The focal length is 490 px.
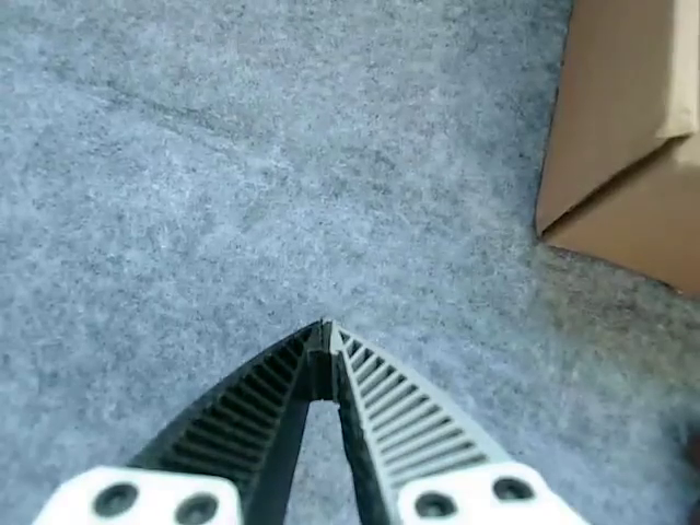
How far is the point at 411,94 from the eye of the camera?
0.599 feet

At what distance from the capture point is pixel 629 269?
17.1 cm

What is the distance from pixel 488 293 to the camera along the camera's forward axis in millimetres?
161

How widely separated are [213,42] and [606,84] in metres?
0.133

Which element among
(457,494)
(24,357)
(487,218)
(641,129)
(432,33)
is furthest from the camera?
(432,33)

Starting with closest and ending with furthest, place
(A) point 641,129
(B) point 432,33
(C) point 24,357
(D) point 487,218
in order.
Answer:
(A) point 641,129
(C) point 24,357
(D) point 487,218
(B) point 432,33

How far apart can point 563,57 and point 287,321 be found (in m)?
0.148

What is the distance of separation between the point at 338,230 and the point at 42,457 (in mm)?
108

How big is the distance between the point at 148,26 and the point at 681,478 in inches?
9.23

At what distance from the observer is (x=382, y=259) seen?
16.1cm

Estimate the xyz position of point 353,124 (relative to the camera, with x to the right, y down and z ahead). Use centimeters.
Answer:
(0.2, -4.9, 17.7)

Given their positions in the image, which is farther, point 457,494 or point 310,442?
point 310,442

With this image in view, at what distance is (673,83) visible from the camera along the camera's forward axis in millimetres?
111

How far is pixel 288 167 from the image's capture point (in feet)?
0.556

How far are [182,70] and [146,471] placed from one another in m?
0.144

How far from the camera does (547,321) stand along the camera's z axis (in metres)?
0.161

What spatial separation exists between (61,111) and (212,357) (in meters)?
0.099

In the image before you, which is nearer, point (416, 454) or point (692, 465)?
point (416, 454)

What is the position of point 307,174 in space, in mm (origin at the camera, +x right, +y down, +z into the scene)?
(-14, -30, 169)

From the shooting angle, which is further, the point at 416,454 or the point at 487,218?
the point at 487,218

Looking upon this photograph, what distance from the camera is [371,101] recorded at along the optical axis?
0.180 m

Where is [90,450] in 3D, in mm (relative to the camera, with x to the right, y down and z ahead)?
(-73, 53, 139)

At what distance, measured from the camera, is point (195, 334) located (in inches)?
5.85
